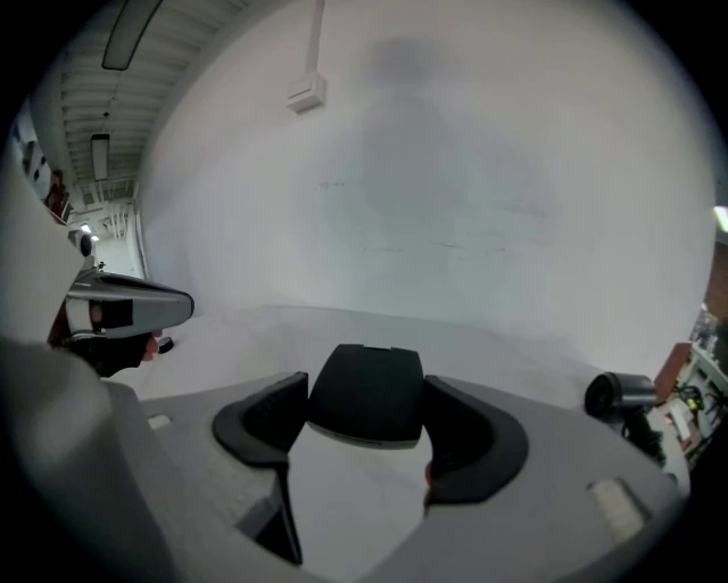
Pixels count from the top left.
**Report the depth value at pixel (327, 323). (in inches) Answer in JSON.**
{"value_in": 15.5}

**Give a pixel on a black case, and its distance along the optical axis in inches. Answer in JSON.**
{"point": [366, 410], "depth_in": 3.8}

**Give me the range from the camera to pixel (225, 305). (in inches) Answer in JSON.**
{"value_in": 27.2}

